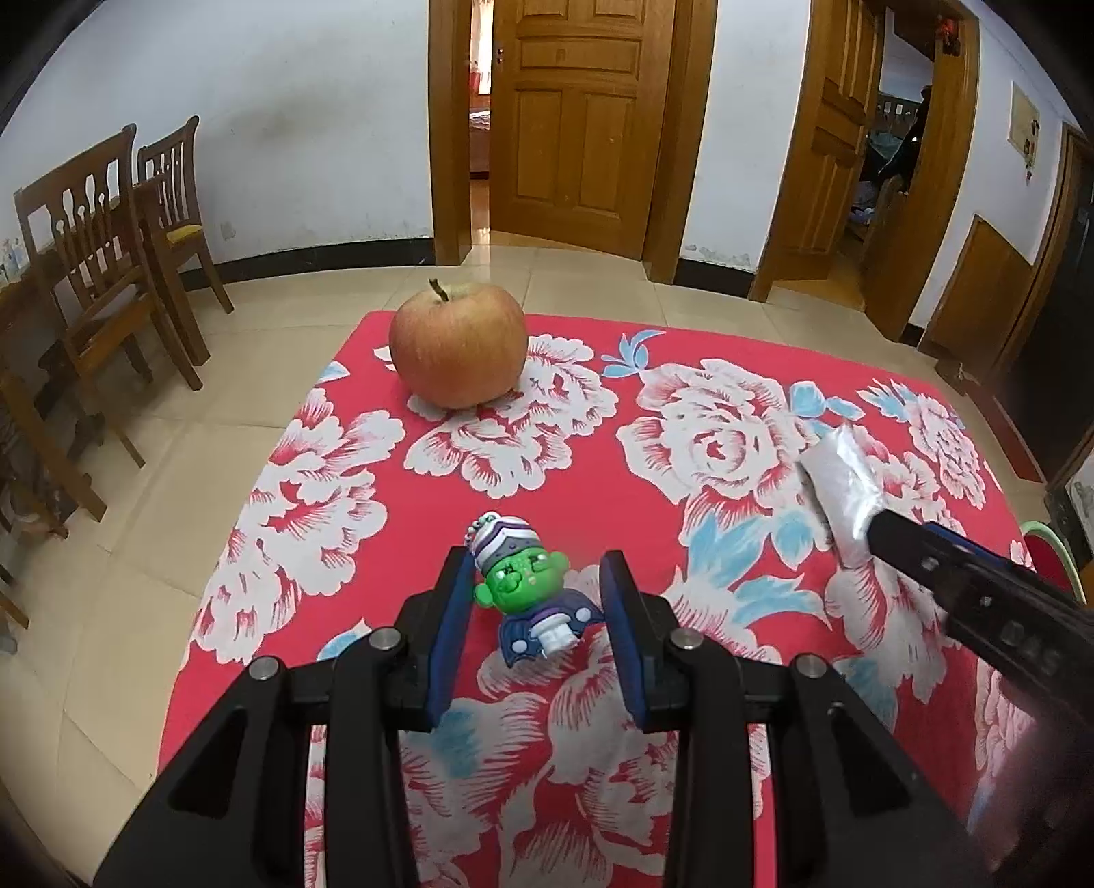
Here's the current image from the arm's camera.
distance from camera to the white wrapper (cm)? Approximately 16 cm.
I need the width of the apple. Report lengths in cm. Approximately 7 cm.
